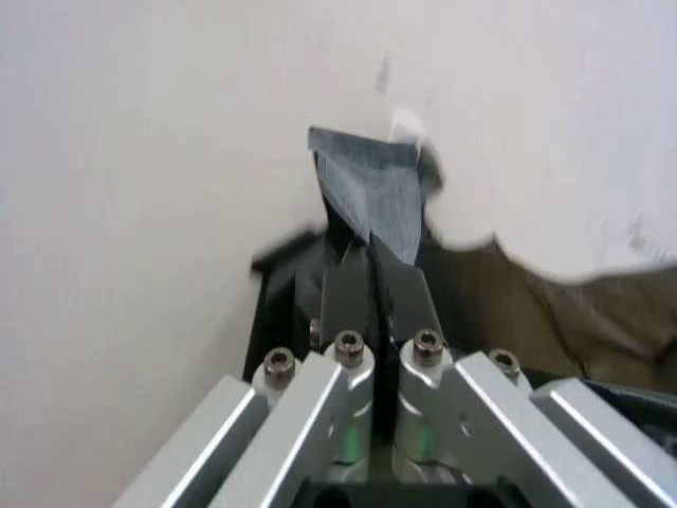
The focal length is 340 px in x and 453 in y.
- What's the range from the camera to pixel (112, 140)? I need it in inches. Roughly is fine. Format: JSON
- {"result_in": 13}
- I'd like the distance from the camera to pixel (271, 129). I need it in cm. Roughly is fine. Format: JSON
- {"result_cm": 39}
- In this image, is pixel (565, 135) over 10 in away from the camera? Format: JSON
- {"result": true}
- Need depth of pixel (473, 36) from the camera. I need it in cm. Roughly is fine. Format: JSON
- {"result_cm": 46}
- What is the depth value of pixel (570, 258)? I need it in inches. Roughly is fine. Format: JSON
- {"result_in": 23}
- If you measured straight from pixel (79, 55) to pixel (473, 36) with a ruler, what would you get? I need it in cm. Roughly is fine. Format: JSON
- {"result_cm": 46}
